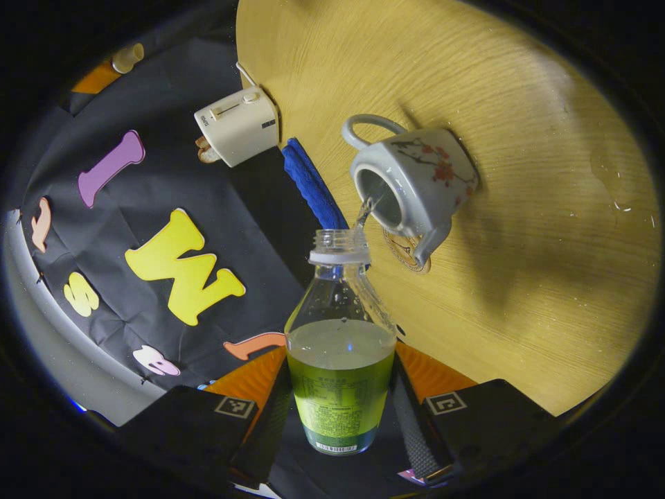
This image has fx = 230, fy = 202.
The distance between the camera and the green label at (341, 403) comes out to 0.088 m.
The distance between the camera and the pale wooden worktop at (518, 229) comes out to 0.098 m.
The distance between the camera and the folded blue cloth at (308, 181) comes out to 0.391 m.
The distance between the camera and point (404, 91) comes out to 0.102 m.
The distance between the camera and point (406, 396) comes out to 0.072 m.
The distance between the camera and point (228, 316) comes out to 0.574 m.
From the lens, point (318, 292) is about 0.106 m away.
